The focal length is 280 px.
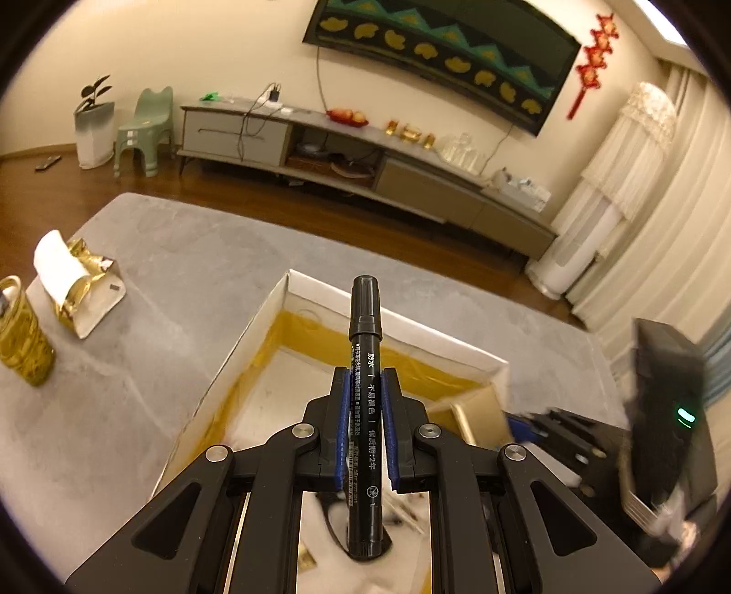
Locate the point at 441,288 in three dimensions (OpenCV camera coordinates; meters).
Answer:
(0.142, -0.026, 0.491)

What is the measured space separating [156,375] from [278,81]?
63.73 inches

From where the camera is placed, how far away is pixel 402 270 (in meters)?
0.488

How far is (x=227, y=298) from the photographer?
33.1 centimetres

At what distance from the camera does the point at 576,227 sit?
1.332 meters

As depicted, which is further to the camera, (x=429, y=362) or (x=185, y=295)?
(x=185, y=295)

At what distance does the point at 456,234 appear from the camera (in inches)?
67.39

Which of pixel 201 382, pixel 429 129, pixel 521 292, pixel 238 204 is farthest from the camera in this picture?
pixel 521 292

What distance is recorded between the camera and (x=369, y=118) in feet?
4.409

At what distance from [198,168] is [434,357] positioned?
176.5 centimetres

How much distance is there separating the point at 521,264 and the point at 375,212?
106.6 cm

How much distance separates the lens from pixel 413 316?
0.418m

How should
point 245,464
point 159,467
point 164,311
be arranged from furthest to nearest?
point 164,311 > point 159,467 > point 245,464

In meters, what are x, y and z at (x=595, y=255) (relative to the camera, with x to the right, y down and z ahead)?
(1.555, -0.316, 1.376)

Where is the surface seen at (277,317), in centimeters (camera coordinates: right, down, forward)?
(-7.7, 1.3, 24.7)

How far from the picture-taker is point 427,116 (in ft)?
4.314

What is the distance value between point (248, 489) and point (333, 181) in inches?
56.17

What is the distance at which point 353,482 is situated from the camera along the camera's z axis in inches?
3.56

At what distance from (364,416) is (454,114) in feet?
5.633

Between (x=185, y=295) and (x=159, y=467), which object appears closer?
(x=159, y=467)

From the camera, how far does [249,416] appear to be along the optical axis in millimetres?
243

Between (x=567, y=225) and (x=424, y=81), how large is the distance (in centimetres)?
121.5

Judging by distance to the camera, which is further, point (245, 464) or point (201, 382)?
point (201, 382)
